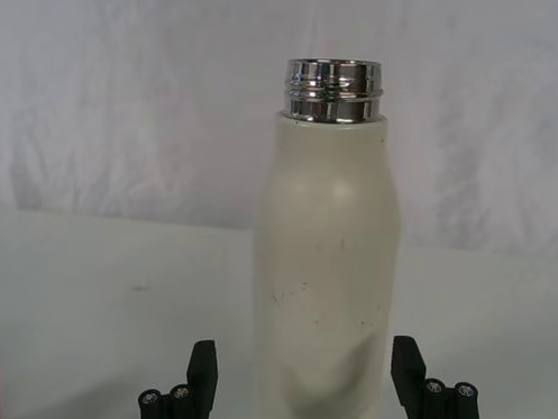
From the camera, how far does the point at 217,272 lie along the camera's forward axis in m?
0.49

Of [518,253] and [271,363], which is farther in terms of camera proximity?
[518,253]

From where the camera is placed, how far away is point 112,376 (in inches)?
13.20

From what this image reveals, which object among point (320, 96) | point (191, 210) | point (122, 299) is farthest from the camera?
point (191, 210)

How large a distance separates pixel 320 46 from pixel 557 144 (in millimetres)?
317

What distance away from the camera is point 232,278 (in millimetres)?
478

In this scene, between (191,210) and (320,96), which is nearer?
(320,96)

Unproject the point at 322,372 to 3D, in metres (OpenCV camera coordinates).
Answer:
(0.019, 0.070, 0.190)

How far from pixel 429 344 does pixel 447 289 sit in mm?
106

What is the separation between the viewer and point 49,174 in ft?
2.25

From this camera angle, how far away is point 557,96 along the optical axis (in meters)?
0.52

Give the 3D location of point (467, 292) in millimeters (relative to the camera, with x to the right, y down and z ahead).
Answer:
(199, 88, 460)

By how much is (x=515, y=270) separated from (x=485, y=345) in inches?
6.76

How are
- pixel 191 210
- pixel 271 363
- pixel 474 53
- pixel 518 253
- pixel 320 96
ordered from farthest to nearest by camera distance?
1. pixel 191 210
2. pixel 518 253
3. pixel 474 53
4. pixel 271 363
5. pixel 320 96

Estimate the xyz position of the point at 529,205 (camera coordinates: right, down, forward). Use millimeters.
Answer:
(326, -6, 564)

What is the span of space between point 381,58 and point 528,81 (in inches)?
6.94

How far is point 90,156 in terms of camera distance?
66.2 cm

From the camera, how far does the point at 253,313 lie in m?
0.41

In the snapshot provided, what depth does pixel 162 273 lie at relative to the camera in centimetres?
48.6

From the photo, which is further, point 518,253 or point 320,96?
point 518,253

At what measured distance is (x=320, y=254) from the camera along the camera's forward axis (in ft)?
0.58

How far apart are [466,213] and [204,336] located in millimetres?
388

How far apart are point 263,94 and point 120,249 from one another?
0.875ft
